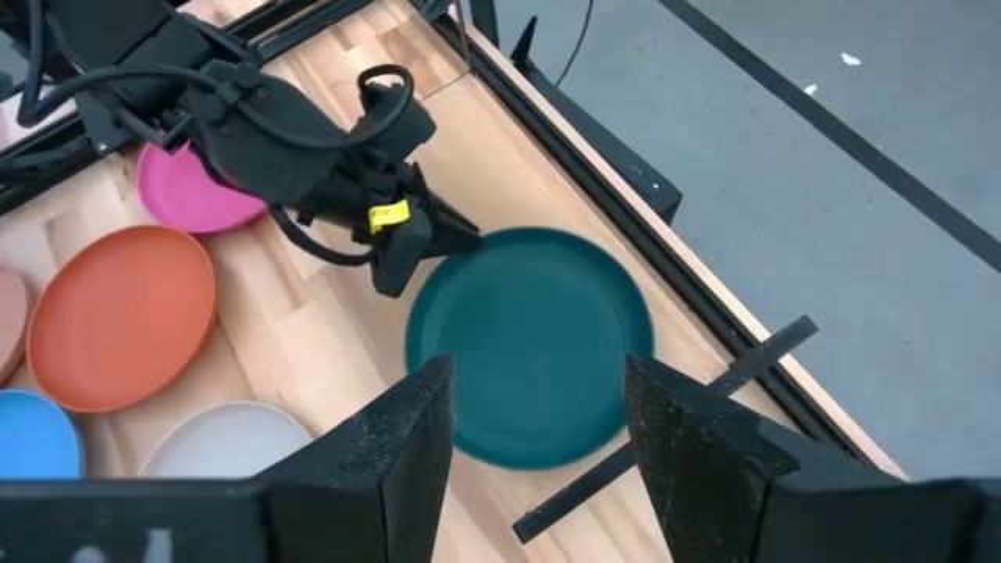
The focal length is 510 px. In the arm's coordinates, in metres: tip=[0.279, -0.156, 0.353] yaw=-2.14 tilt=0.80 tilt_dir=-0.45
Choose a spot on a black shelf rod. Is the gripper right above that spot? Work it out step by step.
Black shelf rod: at (607, 471)
Where the gripper would land: (563, 483)
Error right in the image ≈ 0.024 m
Error up in the image ≈ -0.005 m (as if seen from straight overhead; perspective puts the point's pixel above the landing spot)
Image right, in the arm's axes = (cos(yaw), sin(yaw)) = (cos(-2.14), sin(-2.14)) = (-0.539, -0.842)
Image up, in the arm's axes = (-sin(yaw), cos(yaw)) = (0.842, -0.539)
Move = error right * image right + error up * image up = 0.024 * (-0.539, -0.842) + (-0.005) * (0.842, -0.539) = (-0.017, -0.018) m
Goal = tip + move = (0.279, -0.156) + (-0.017, -0.018) = (0.262, -0.174) m
Length of the move = sqrt((-0.017)^2 + (-0.018)^2) = 0.025 m
Lined up (within 0.02 m)? 0.025 >= 0.02, so no
